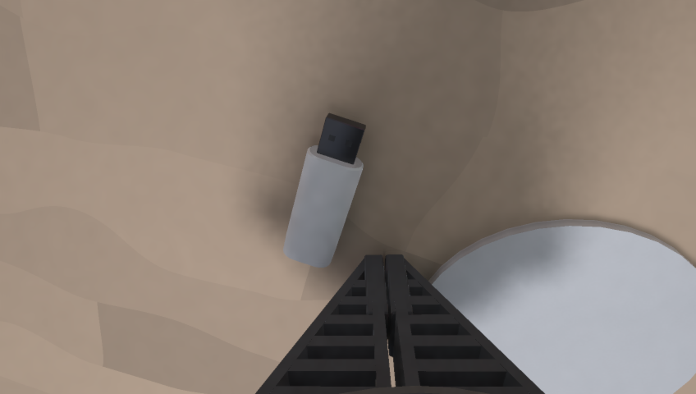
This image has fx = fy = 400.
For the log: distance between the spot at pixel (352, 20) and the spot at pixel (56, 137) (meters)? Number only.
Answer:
0.114
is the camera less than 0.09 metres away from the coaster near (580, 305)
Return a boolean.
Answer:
false
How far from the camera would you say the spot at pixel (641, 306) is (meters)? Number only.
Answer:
0.136
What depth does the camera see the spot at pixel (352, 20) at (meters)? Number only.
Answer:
0.111
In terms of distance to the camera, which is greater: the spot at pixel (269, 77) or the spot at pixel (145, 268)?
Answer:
spot at pixel (145, 268)
